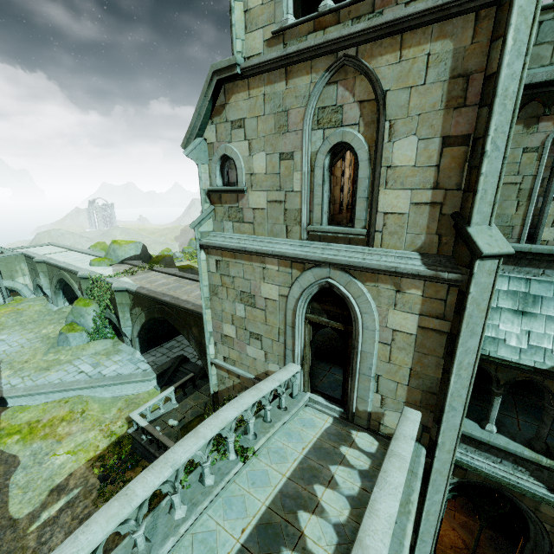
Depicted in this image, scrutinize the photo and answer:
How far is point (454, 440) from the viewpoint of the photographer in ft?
20.7

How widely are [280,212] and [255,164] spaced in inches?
59.1

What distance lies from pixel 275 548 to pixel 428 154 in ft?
24.7

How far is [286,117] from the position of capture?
6.72 m

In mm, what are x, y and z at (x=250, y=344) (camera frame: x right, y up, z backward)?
(-877, -2229, -9203)

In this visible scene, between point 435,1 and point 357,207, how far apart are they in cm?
355

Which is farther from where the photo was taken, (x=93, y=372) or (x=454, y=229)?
(x=93, y=372)

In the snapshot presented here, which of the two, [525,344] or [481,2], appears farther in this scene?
[525,344]

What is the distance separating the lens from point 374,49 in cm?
538

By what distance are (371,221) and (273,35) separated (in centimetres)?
485

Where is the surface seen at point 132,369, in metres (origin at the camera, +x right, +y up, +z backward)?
(-9.35, -5.94, -17.86)

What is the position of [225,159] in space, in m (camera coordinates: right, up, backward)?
(-1.53, 3.49, -8.23)

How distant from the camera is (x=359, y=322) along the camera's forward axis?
6656 millimetres

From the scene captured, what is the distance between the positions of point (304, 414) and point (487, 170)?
7.21m

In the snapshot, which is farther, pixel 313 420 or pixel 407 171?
pixel 313 420

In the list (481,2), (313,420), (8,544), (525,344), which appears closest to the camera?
(481,2)

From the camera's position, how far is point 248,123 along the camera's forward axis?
738cm

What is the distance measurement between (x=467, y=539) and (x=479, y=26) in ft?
49.1

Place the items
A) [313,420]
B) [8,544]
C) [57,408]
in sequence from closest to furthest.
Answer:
[313,420]
[8,544]
[57,408]

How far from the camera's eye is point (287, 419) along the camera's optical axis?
24.0 ft

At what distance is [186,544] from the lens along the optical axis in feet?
15.3

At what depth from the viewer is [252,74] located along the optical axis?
691 cm

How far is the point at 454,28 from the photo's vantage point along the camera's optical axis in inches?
184
